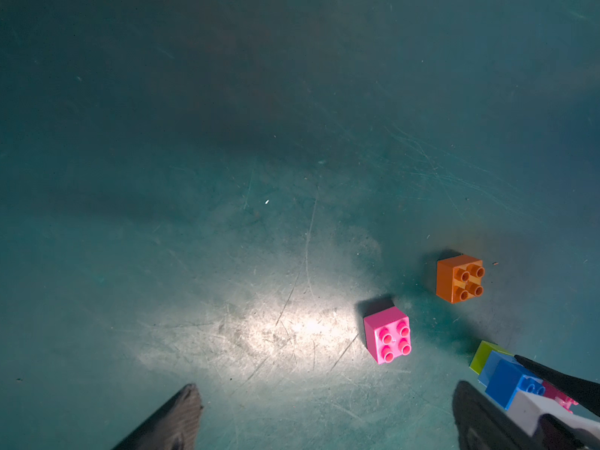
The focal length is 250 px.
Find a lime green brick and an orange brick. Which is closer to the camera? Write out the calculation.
Lime green brick: pixel (485, 347), depth ≈ 25.7 cm
Orange brick: pixel (459, 270), depth ≈ 20.7 cm
Compare the depths: 20.7 < 25.7
Answer: orange brick
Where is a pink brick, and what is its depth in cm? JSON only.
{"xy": [387, 329], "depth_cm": 19.5}
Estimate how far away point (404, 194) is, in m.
0.20
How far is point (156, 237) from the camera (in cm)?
14.8
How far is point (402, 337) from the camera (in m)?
0.20
